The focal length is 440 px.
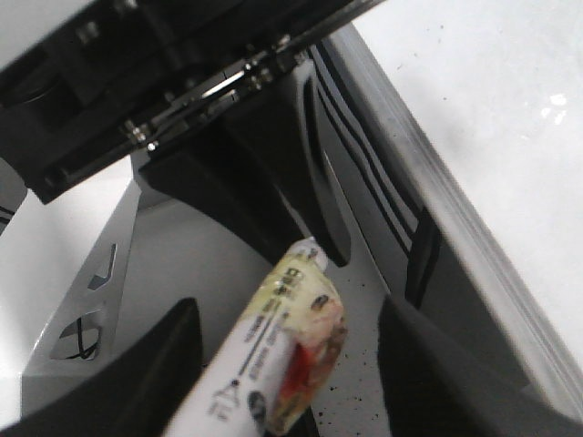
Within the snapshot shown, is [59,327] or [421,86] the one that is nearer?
[421,86]

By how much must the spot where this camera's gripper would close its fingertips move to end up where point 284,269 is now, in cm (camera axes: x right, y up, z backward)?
(-0.4, 1.4, -1.1)

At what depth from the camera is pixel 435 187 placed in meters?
0.238

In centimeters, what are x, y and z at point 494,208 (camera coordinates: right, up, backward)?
(9.4, 0.0, -21.3)

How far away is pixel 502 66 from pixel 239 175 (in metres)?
0.149

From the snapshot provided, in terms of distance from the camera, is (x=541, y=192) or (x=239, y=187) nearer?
(x=239, y=187)

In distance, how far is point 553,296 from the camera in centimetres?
18.7

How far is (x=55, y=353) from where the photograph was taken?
435 mm

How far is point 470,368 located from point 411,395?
1.7cm

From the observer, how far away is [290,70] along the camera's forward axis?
0.125 m

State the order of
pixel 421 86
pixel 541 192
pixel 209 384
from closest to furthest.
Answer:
1. pixel 209 384
2. pixel 541 192
3. pixel 421 86

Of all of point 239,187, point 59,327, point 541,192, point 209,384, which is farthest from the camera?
point 59,327

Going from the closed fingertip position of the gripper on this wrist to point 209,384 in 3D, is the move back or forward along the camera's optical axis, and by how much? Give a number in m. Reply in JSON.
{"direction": "back", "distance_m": 0.025}

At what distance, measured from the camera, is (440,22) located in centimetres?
25.2

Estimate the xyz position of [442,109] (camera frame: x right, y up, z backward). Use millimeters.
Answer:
(80, 54, -243)

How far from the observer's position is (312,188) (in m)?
0.143

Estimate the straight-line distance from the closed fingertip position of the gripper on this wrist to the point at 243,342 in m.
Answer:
0.020

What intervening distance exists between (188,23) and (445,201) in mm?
164

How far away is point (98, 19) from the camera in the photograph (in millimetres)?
110

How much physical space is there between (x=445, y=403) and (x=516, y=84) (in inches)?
7.31

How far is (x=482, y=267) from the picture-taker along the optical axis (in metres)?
0.209

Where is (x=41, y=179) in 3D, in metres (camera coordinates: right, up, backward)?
(-0.090, 0.010, -0.159)

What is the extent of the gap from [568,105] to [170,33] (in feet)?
0.553

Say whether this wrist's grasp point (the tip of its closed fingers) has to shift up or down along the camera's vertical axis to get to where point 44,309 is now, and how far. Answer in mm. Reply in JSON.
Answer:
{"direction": "down", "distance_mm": 59}

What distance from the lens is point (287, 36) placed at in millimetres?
123

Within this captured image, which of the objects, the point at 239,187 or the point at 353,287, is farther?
the point at 353,287

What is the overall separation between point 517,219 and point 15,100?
20.0cm
